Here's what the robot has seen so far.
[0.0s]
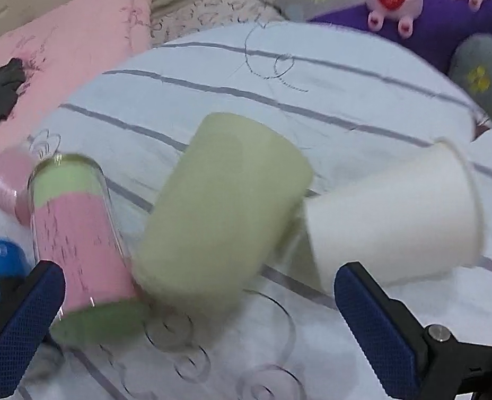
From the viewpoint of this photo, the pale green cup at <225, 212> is 16.4 centimeters away.
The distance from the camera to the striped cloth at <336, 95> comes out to 25.5 centimeters.
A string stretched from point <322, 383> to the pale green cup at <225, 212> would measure 11.1 centimeters.
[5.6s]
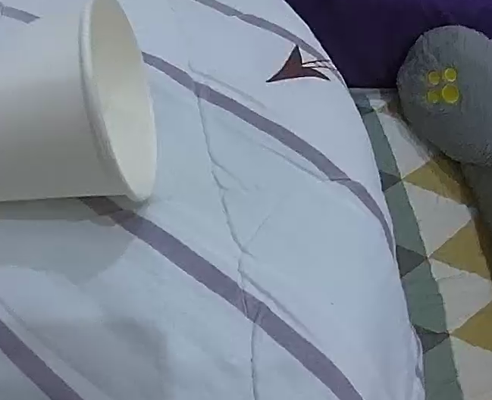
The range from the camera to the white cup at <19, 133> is 12.1 centimeters.
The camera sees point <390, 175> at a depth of 60.1 centimeters.
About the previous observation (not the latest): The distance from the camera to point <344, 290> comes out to 10.6 centimeters.
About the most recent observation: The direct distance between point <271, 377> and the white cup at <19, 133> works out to 10.5 centimeters.
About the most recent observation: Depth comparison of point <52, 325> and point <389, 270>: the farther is point <389, 270>.
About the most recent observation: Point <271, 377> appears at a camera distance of 13.8 centimeters.
